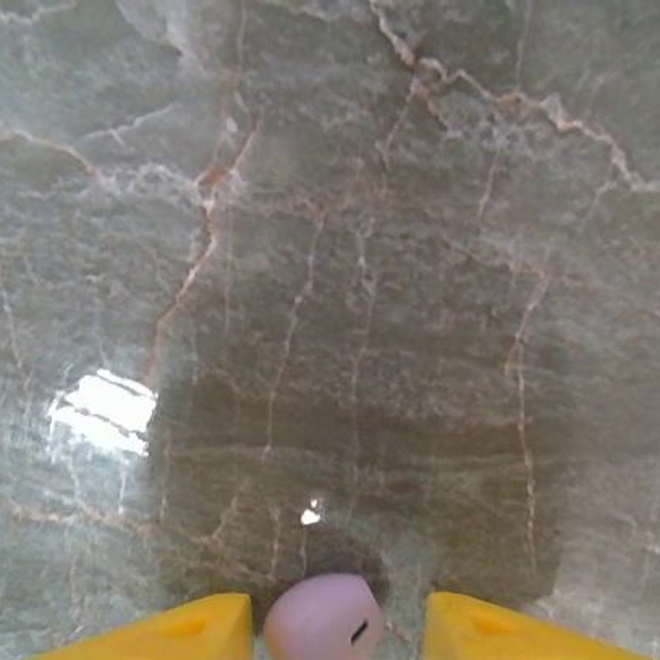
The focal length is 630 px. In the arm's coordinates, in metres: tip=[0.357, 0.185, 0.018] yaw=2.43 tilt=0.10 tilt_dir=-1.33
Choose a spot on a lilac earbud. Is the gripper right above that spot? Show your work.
Lilac earbud: pixel (324, 626)
Going straight down, the gripper lands at: (339, 620)
Gap right in the image ≈ -0.002 m
Gap up in the image ≈ 0.007 m
Image right, in the arm's axes = (cos(yaw), sin(yaw)) = (cos(2.43), sin(2.43)) = (-0.757, 0.653)
Image up, in the arm's axes = (-sin(yaw), cos(yaw)) = (-0.653, -0.757)
Move = gap right * image right + gap up * image up = -0.002 * (-0.757, 0.653) + 0.007 * (-0.653, -0.757) = (-0.003, -0.007) m
Target = tip + move = (0.357, 0.185) + (-0.003, -0.007) = (0.354, 0.178) m
Length of the move = sqrt((-0.003)^2 + (-0.007)^2) = 0.008 m
Lined up (within 0.02 m)? 0.008 < 0.02, so yes
